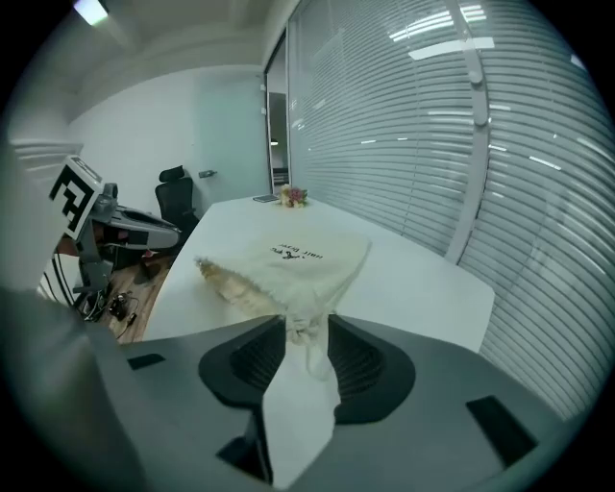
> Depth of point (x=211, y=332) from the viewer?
Roughly 6.6 centimetres.
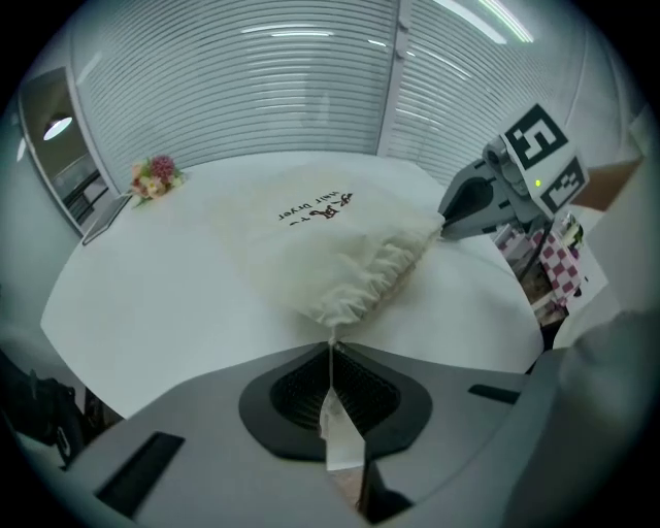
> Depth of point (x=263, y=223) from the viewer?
Roughly 19.2 centimetres.
